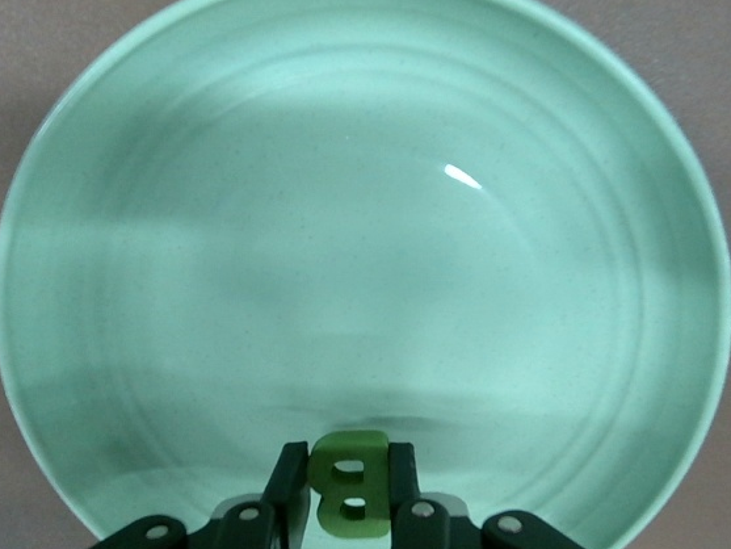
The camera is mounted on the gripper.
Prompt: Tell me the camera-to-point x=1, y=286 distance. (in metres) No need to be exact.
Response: roughly 0.14 m

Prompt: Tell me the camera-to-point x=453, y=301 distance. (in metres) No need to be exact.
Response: roughly 0.15 m

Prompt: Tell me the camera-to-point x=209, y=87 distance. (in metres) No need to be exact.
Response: roughly 0.13 m

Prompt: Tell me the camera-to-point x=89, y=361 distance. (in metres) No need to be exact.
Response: roughly 0.16 m

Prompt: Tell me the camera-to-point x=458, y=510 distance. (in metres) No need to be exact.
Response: roughly 0.16 m

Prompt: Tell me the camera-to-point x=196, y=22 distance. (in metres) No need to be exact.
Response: roughly 0.12 m

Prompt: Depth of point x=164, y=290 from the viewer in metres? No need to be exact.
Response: roughly 0.16 m

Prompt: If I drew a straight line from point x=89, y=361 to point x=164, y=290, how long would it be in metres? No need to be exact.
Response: roughly 0.03 m

